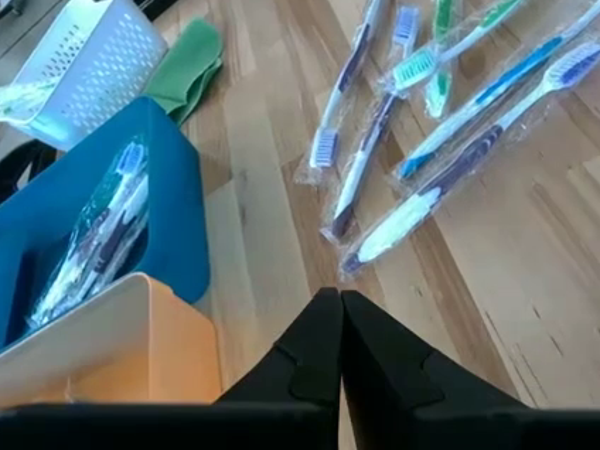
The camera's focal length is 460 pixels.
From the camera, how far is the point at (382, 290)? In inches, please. 10.4
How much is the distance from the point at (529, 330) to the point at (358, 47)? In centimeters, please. 24.7
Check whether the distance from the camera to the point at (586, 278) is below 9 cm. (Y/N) N
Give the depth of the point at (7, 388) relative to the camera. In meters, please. 0.360
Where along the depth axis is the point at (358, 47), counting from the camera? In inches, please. 14.2
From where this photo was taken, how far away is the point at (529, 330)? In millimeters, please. 212
